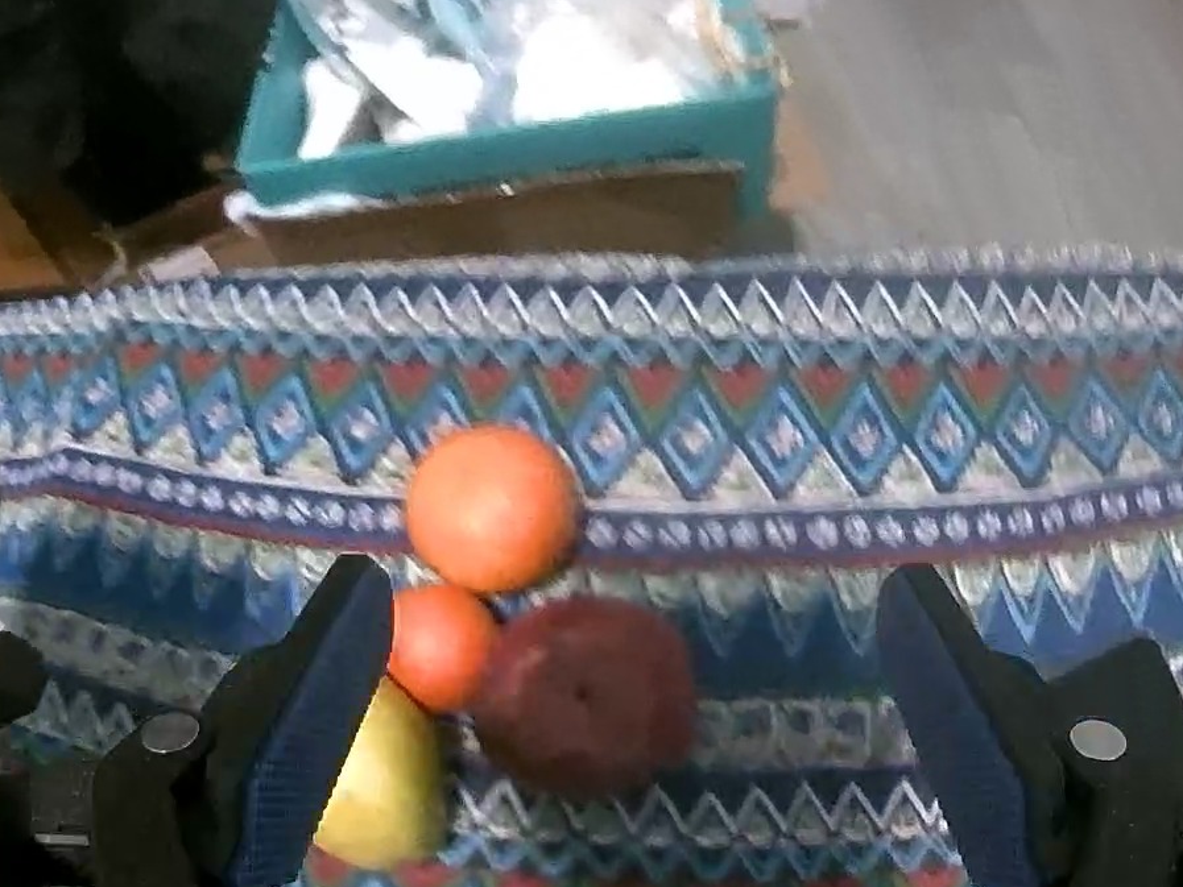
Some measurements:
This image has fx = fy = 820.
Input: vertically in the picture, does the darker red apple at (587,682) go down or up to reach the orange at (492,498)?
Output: up
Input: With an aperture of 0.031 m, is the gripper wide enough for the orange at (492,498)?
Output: No.
